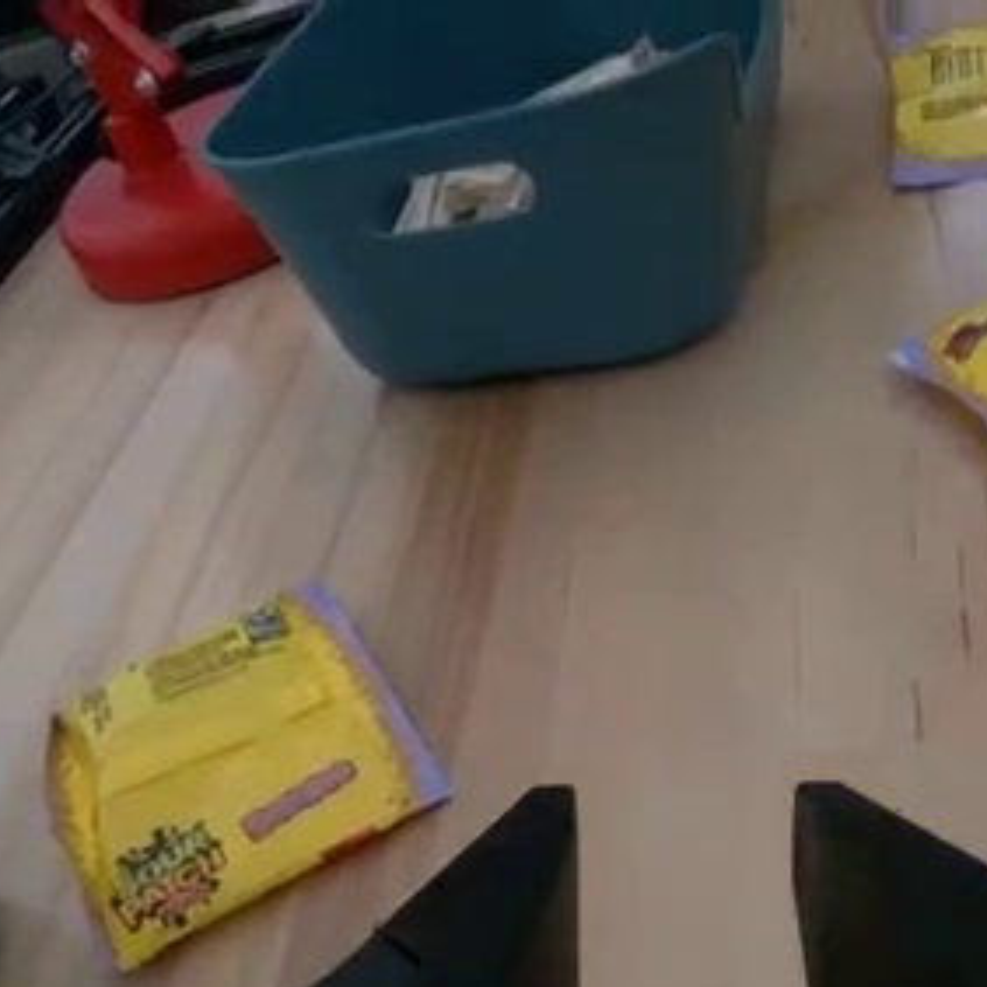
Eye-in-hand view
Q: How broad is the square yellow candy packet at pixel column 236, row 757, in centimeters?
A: 7.4 cm
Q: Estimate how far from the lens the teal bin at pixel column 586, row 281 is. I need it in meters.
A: 0.288 m
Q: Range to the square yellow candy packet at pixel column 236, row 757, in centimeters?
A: 23.7 cm
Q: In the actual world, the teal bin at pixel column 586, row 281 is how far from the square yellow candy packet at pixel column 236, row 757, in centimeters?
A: 14.6 cm
